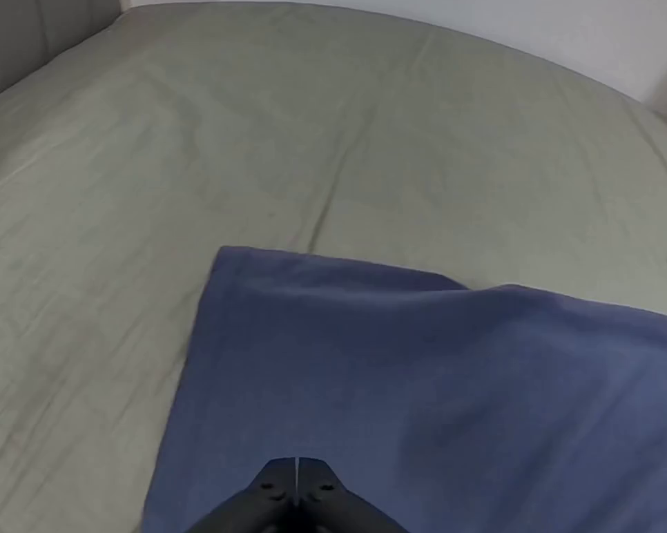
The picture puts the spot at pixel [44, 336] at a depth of 197 mm.
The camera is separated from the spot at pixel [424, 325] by 236 mm.
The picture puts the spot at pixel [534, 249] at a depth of 306 mm.
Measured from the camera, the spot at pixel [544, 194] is 367 mm away.
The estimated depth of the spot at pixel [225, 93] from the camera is 417 mm.
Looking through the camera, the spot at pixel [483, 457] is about 189 mm away.
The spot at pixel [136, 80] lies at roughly 436 mm from the camera.
